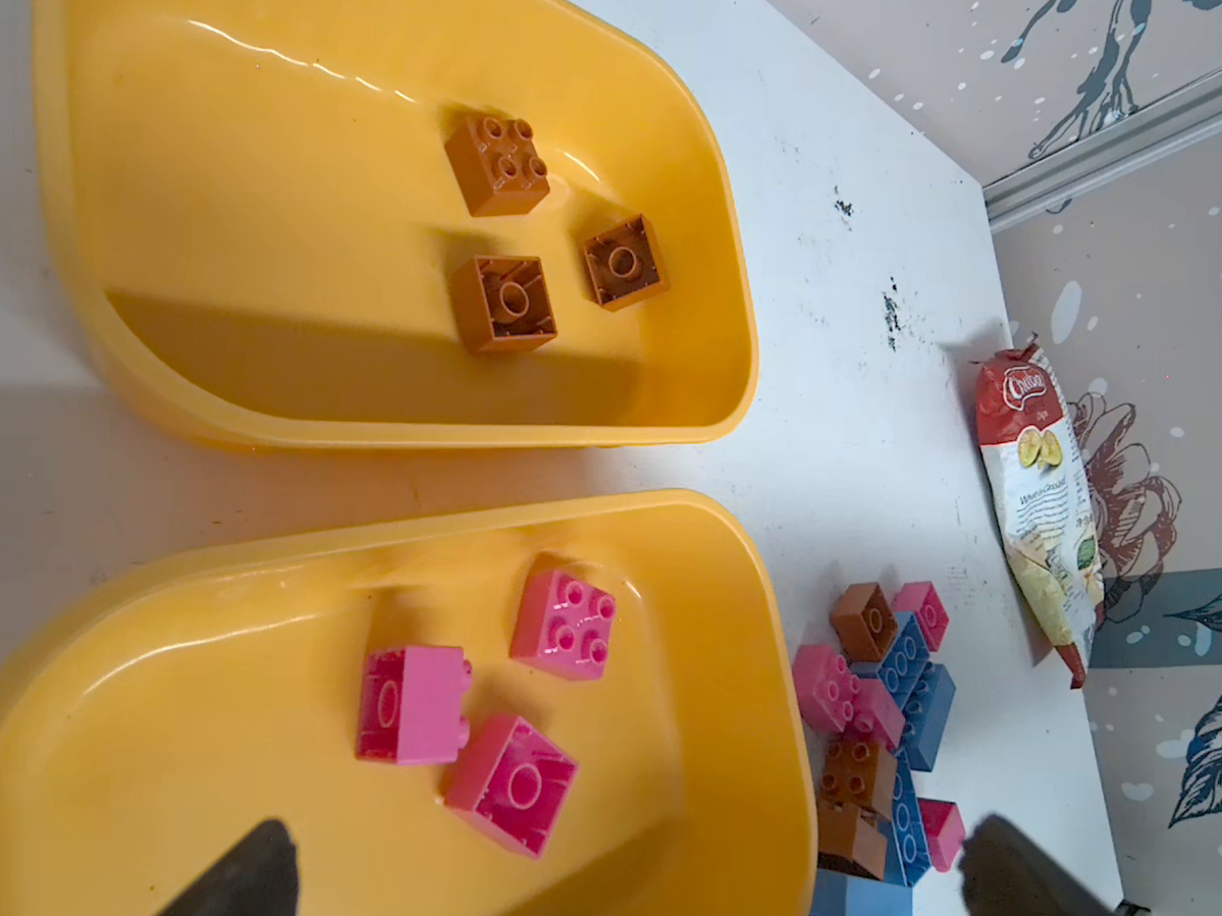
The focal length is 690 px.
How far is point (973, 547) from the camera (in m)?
0.58
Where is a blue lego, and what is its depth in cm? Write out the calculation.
Pixel: (927, 708)
Edges: (910, 769), (938, 665)
Span in pixels = √((938 - 910)² + (769 - 665)²) = 108 px
True span ≈ 6.4 cm
Depth = focal length · true span / span in pixels = 690 · 6.4 / 108 = 40.9 cm
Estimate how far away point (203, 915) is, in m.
0.08
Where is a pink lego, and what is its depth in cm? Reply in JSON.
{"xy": [418, 679], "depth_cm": 20.4}
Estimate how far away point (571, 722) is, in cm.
27.4
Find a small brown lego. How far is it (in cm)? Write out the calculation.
Pixel: (492, 152)
Edges: (457, 179), (534, 149)
Span in pixels = √((534 - 457)² + (179 - 149)²) = 83 px
True span ≈ 3.5 cm
Depth = focal length · true span / span in pixels = 690 · 3.5 / 83 = 29.1 cm
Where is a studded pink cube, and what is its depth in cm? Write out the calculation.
Pixel: (567, 614)
Edges: (519, 613), (610, 636)
Span in pixels = √((610 - 519)² + (636 - 613)²) = 94 px
True span ≈ 3.7 cm
Depth = focal length · true span / span in pixels = 690 · 3.7 / 94 = 27.2 cm
